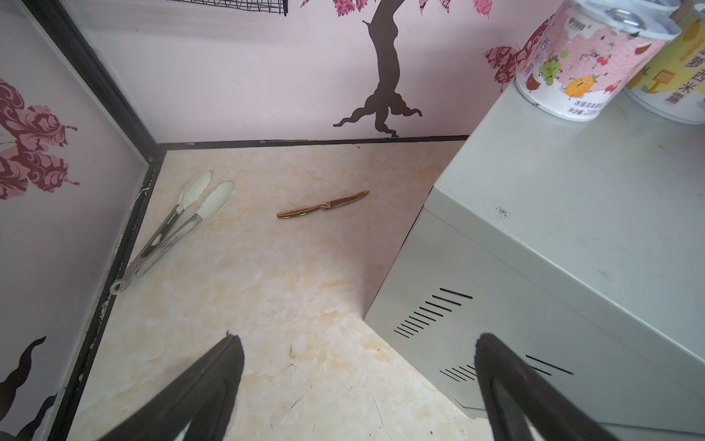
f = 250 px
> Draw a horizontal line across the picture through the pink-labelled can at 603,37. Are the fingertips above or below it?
The fingertips appear below the pink-labelled can at 603,37 in the picture.
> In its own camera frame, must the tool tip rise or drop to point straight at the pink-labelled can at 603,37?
Shift up.
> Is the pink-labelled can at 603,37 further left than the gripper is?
No.
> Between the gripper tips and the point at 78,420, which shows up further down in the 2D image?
The point at 78,420 is further down in the 2D image.
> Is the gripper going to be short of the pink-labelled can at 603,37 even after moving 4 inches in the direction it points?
Yes.
